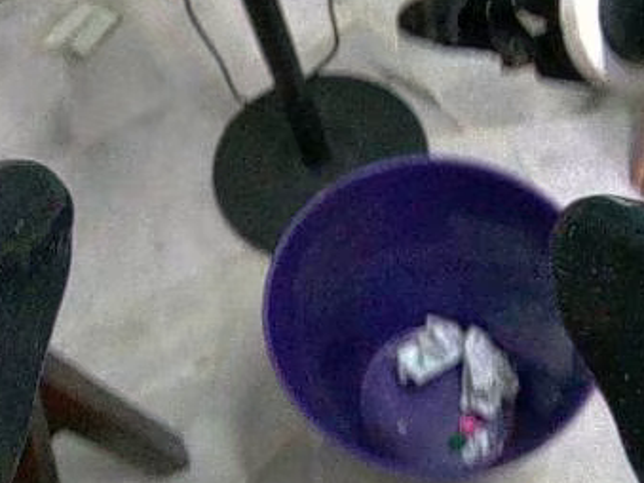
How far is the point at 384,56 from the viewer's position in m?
1.103

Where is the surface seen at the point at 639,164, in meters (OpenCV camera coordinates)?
(0.391, -0.096, 0.976)

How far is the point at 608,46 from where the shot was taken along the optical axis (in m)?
0.288

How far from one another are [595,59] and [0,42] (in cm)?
116.0

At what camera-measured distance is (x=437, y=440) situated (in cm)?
86.3

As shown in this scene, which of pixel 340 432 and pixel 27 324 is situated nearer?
pixel 27 324

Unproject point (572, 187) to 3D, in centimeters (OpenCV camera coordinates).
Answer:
(31.0, -6.8, 98.1)

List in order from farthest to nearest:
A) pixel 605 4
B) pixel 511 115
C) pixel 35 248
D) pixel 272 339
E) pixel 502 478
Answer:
pixel 511 115
pixel 502 478
pixel 272 339
pixel 605 4
pixel 35 248

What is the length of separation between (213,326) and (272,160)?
23.4cm

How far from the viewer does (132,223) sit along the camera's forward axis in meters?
1.035

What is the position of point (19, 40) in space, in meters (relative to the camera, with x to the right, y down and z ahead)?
(-0.502, -0.331, 1.219)

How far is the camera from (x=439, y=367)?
87.6 centimetres

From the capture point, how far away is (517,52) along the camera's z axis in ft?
1.111

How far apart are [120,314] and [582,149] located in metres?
0.627

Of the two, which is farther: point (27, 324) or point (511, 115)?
point (511, 115)

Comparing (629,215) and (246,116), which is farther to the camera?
(246,116)

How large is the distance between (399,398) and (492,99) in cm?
42.7

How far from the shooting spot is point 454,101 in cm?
105.5

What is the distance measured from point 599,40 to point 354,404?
24.93 inches

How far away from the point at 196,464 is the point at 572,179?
572mm

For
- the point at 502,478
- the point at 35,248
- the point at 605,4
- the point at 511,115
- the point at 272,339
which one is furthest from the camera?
the point at 511,115

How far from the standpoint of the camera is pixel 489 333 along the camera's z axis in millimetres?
881

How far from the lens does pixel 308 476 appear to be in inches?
34.47
